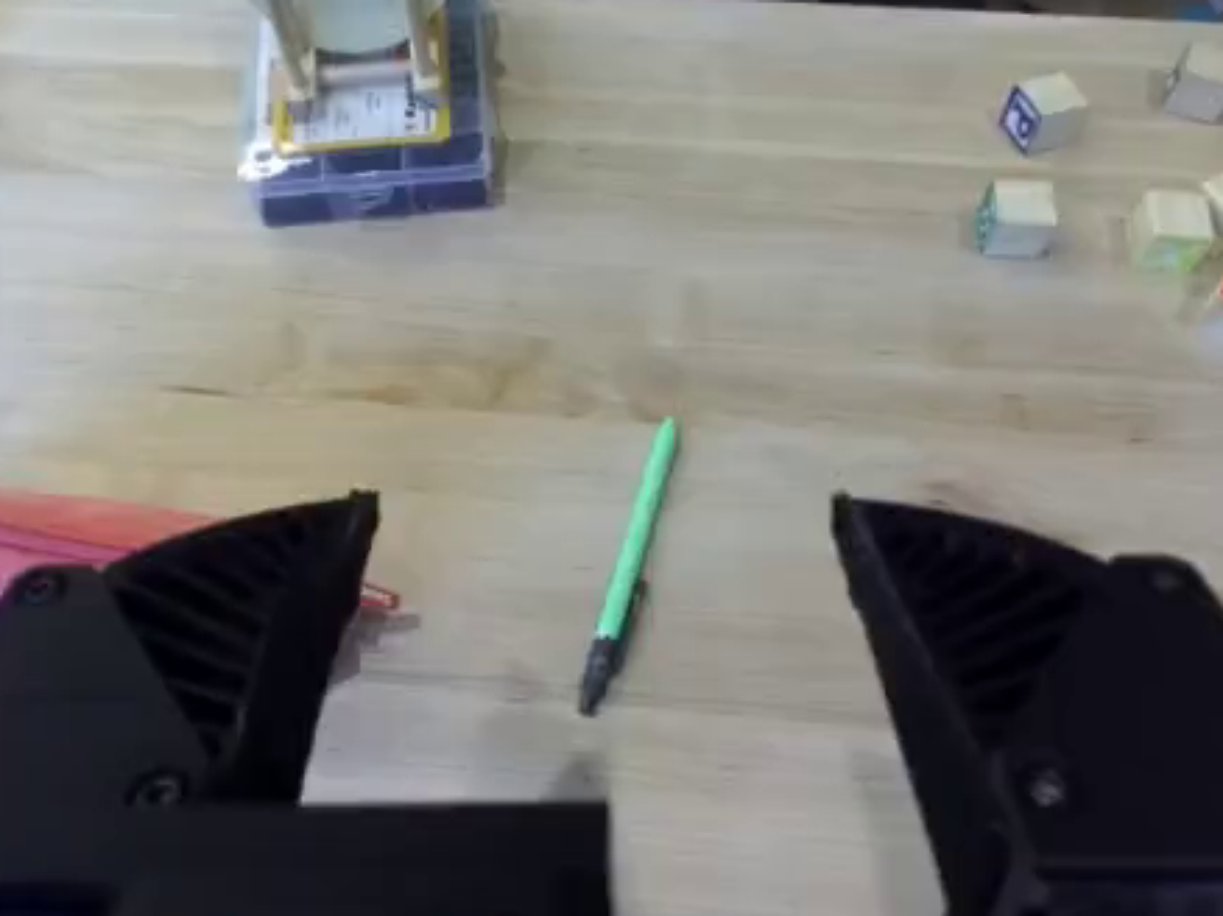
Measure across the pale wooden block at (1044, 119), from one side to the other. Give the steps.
Real span ≈ 3.9 cm
Opposite edges: (1033, 78), (1052, 145)
Span in the image = √((1052 - 1033)² + (145 - 78)²) = 70 px
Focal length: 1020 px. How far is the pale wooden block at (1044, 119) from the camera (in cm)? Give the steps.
Depth = focal length · real span / span in the image = 1020 · 3.9 / 70 = 56.8 cm
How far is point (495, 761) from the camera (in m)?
0.422
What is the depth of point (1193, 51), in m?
0.583
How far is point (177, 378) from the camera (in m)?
0.517
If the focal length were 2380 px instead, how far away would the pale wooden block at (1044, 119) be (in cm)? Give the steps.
Depth = focal length · real span / span in the image = 2380 · 3.9 / 70 = 132.6 cm
